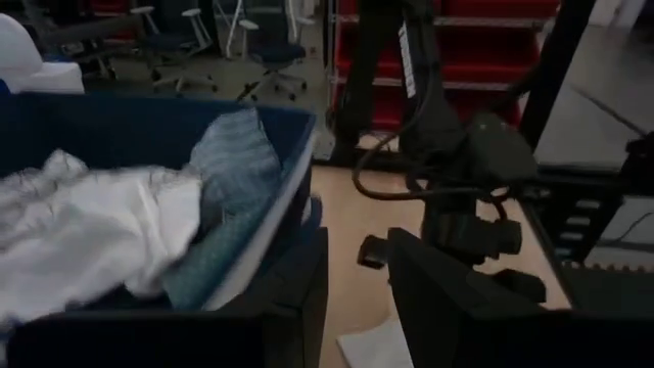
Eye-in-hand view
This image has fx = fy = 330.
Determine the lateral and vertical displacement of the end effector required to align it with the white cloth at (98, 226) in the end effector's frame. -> The gripper should go 20.1 cm to the left and 6.7 cm down.
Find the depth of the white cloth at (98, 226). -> 27.0 cm or so.
